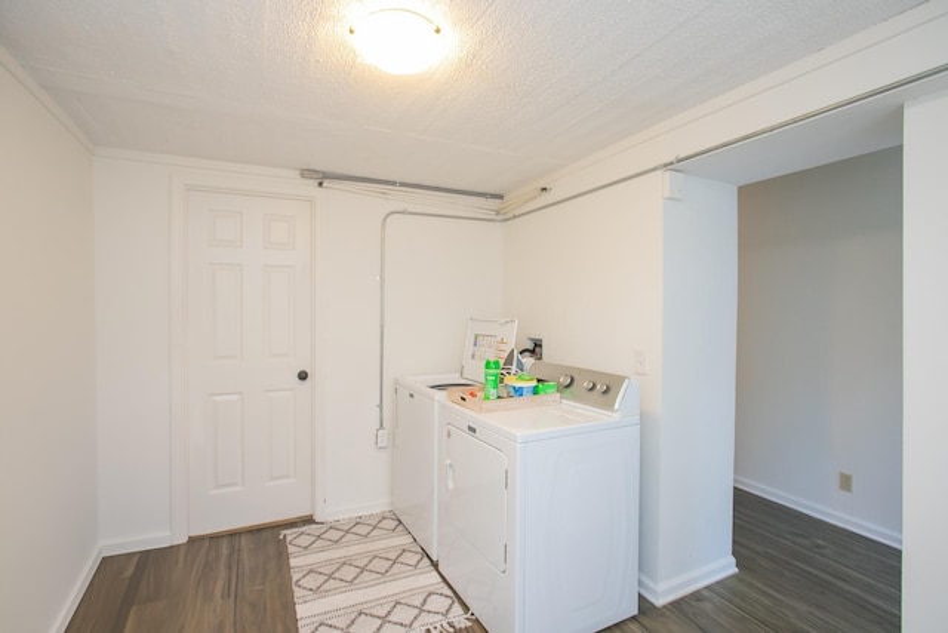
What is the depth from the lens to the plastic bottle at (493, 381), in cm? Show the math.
Edge pixels: (493, 358), (491, 399)
True size parallel to the image plane ≈ 19.1 cm
Size in pixels = √((493 − 491)² + (399 − 358)²) = 41 px
Focal length ≈ 460 px
Depth = focal length × true size ÷ size in pixels = 460 × 19.1 ÷ 41 = 214.3 cm
